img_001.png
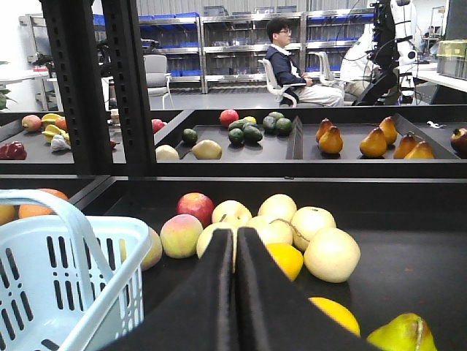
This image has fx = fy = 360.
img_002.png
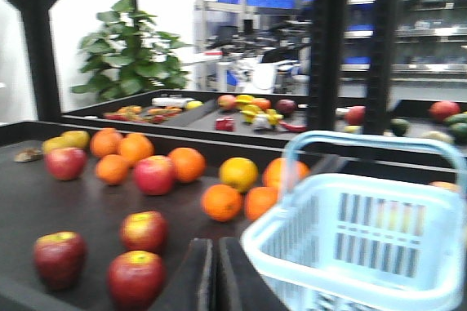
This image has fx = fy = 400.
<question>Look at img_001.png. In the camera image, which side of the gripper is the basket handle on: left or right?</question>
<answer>left</answer>
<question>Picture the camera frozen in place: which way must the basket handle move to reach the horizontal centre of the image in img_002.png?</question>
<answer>left</answer>
